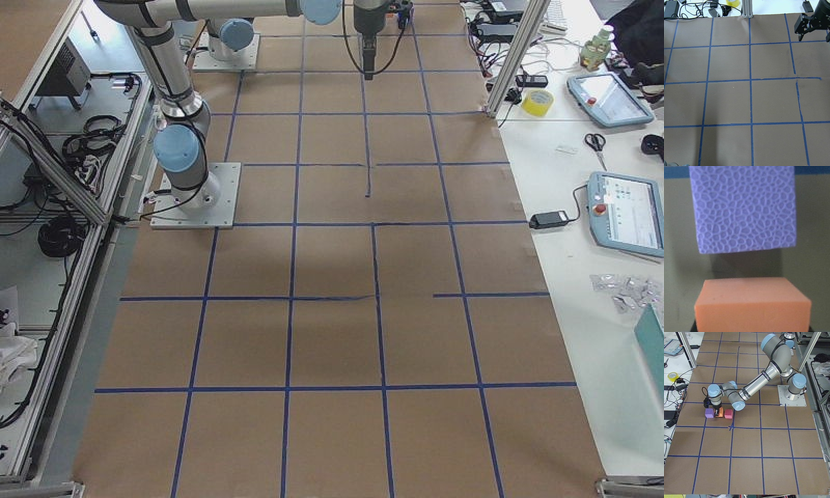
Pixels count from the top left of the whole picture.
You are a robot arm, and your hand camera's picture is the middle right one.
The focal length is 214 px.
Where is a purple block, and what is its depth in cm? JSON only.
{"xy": [742, 204], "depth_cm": 12.1}
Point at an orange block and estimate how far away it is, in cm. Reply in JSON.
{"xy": [752, 322], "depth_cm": 11.8}
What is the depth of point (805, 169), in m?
0.18
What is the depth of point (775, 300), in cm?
11.8
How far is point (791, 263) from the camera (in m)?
0.19
